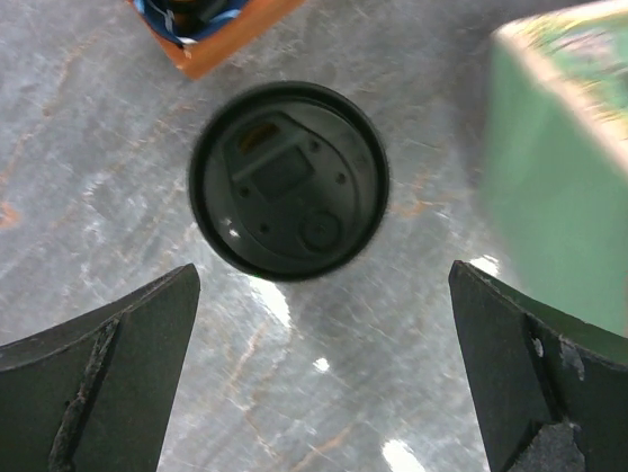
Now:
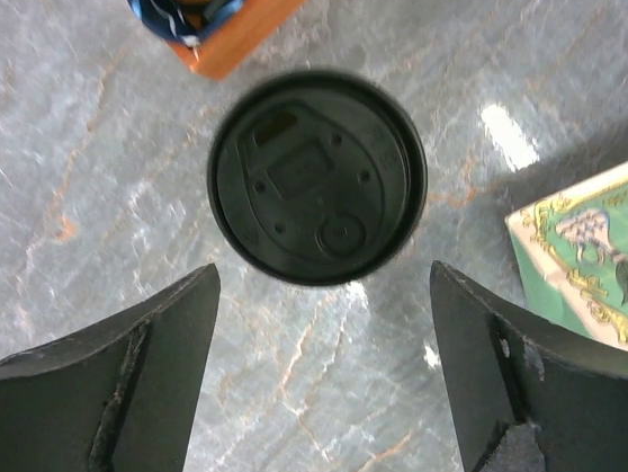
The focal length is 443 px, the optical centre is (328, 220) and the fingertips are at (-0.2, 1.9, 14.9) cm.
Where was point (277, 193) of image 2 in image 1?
[260, 196]
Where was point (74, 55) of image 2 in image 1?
[36, 35]
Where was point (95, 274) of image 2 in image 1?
[36, 266]
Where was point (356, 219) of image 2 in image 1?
[333, 216]
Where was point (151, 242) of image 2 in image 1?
[105, 235]
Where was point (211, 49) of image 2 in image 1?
[202, 50]
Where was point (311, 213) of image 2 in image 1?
[292, 213]
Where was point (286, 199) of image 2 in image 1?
[269, 202]
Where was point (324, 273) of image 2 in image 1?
[303, 268]
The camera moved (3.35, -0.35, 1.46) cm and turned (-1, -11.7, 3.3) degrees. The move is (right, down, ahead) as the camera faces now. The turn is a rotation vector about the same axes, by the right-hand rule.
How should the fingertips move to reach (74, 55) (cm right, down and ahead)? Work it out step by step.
In image 1: (36, 35)
Lens distortion: small
Corrected for the turn = (36, 35) rotated by (1, 11.7, -3.3) degrees = (141, 59)
Shift in x = 141 - 74 = 67 px
Pixels from centre = 141 - 328 = -187 px
Depth = (focal length * move right - pixels from centre * move ahead) / shift = (443 * 3.35 - (-187) * 1.46) / 67 = (1484.05 - (-273.02)) / 67 = 1757.07 / 67 = 26.2 cm
Right of the camera ~ -15.3 cm
Down from the camera ~ -9.8 cm
Offset = (right, down, depth) - fingertips = (-15.3, -9.8, 26.2) - (-0.2, 1.9, 14.9) = (-15.1, -11.7, 11.3) cm
Between the fingers? no
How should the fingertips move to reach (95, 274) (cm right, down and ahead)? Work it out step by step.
In image 1: (36, 266)
Lens distortion: small
Corrected for the turn = (36, 266) rotated by (1, 11.7, -3.3) degrees = (155, 267)
Shift in x = 155 - 95 = 60 px
Pixels from centre = 155 - 328 = -173 px
Depth = (focal length * move right - pixels from centre * move ahead) / shift = (443 * 3.35 - (-173) * 1.46) / 60 = (1484.05 - (-252.58)) / 60 = 1736.63 / 60 = 28.9 cm
Right of the camera ~ -15.4 cm
Down from the camera ~ 3.5 cm
Offset = (right, down, depth) - fingertips = (-15.4, 3.5, 28.9) - (-0.2, 1.9, 14.9) = (-15.2, 1.6, 14.0) cm
Between the fingers? no
